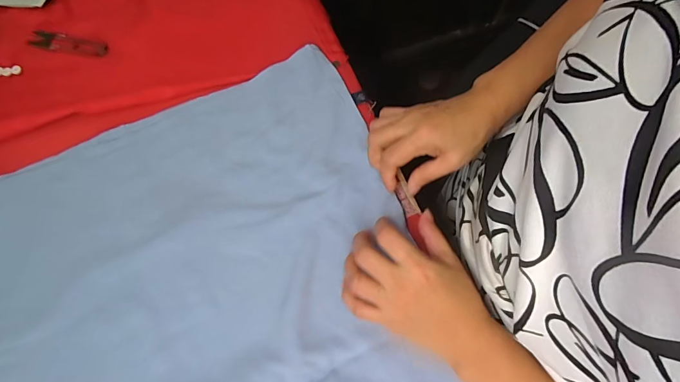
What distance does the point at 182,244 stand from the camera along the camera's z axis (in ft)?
1.240

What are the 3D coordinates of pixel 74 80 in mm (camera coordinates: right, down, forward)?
(-308, -129, 428)

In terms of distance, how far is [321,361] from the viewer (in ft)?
1.130

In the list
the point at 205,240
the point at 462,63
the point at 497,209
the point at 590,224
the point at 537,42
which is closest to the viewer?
the point at 590,224

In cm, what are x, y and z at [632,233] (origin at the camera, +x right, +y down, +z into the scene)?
(12.9, 1.9, 16.3)

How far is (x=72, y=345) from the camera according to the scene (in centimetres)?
34.9

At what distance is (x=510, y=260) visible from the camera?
0.257m

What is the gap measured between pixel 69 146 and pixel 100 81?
8.2 centimetres

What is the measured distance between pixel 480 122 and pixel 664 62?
189 millimetres

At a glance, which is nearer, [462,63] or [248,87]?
[248,87]

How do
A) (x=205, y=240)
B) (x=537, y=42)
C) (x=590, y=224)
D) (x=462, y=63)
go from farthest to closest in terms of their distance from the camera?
1. (x=462, y=63)
2. (x=205, y=240)
3. (x=537, y=42)
4. (x=590, y=224)

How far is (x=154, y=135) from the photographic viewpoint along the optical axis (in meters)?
0.408

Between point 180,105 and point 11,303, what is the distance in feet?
0.849

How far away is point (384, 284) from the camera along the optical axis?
1.041ft

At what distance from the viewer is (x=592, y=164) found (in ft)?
0.579

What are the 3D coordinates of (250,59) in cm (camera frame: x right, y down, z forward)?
(-10.5, -15.5, 43.5)

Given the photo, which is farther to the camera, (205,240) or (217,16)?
(217,16)

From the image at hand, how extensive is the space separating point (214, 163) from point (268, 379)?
0.223m

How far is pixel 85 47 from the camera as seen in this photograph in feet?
1.464

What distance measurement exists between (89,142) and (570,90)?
44.7 centimetres

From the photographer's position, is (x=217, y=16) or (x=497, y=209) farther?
(x=217, y=16)

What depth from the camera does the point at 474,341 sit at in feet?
0.963

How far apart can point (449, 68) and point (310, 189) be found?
937 mm
